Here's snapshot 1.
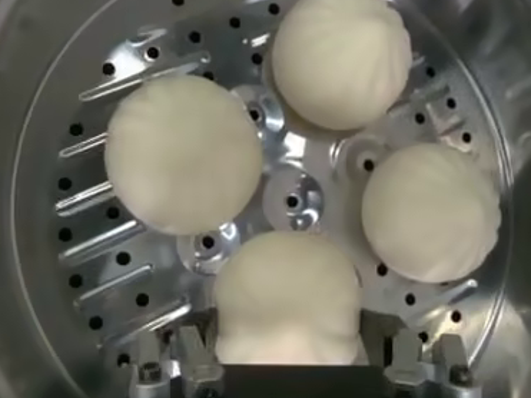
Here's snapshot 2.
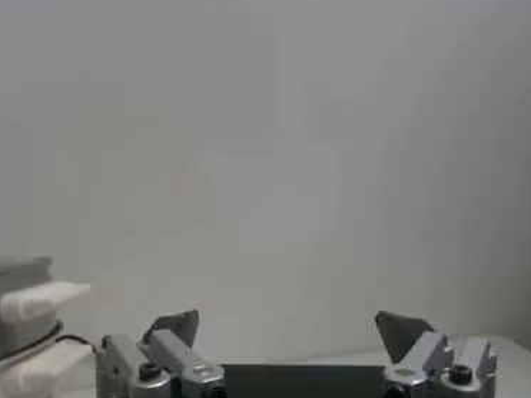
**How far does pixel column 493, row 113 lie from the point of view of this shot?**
75 cm.

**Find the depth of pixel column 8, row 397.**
37 cm.

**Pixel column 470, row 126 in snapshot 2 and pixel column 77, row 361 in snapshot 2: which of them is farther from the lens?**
Pixel column 470, row 126 in snapshot 2.

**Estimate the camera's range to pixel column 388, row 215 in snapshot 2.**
74 cm.

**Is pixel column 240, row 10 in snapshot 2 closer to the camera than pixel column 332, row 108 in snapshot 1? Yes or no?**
No.

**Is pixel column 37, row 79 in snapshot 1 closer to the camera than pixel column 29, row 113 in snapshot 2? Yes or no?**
Yes.

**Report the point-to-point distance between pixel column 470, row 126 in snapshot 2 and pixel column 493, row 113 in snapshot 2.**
4 cm.

